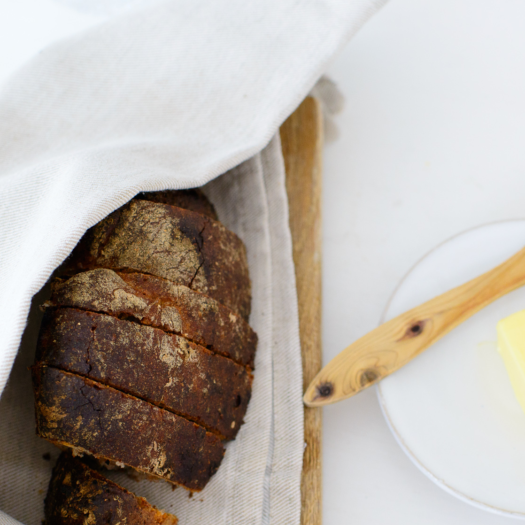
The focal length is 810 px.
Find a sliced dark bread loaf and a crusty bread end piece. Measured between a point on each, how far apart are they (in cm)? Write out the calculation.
Sliced dark bread loaf: pixel (160, 308), depth ≈ 32.5 cm
Crusty bread end piece: pixel (104, 523), depth ≈ 32.8 cm
Gap in the image plane ≈ 9.1 cm
Depth gap = 32.8 − 32.5 = 0.3 cm
Distance = √(gap in the image plane² + depth gap²) = √(9.1² + 0.3²) = 9.1 cm
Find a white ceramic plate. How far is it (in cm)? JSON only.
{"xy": [486, 408], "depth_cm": 37.2}
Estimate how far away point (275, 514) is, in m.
0.359
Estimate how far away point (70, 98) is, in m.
0.376
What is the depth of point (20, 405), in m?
0.359
